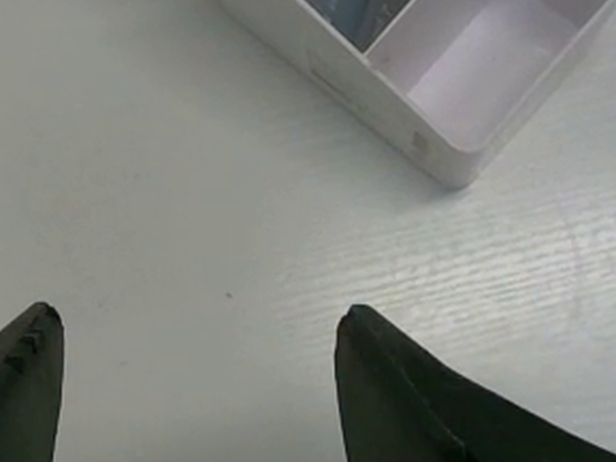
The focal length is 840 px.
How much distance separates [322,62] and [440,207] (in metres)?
0.084

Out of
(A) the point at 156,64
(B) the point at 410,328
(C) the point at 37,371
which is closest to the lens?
(C) the point at 37,371

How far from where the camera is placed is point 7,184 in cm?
38.3

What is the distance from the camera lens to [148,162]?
0.378 m

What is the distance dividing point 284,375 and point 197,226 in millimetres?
75

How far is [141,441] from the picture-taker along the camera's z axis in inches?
14.09

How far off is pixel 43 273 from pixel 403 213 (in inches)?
6.43

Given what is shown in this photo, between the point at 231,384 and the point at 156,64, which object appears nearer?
the point at 231,384

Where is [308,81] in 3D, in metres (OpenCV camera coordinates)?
(-0.001, -0.067, 0.376)

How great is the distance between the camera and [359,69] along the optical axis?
0.290 metres

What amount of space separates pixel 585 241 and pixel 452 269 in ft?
0.175

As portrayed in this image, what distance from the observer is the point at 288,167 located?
371 mm

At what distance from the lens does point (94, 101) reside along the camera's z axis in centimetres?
38.5

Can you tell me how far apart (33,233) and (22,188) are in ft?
0.074

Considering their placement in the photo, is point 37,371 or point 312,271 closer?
point 37,371

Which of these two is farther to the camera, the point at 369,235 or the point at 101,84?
the point at 101,84

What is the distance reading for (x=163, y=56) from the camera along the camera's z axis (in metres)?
0.385

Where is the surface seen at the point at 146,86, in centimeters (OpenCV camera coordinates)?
(-7.6, -6.8, 38.4)

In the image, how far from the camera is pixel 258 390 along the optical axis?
357mm

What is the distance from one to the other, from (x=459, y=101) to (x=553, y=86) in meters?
0.039

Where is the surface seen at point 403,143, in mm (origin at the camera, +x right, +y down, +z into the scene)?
(38, -36, 346)

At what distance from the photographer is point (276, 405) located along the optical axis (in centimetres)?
35.5

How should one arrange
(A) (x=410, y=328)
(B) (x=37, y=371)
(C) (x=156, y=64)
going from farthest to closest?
(C) (x=156, y=64) > (A) (x=410, y=328) > (B) (x=37, y=371)
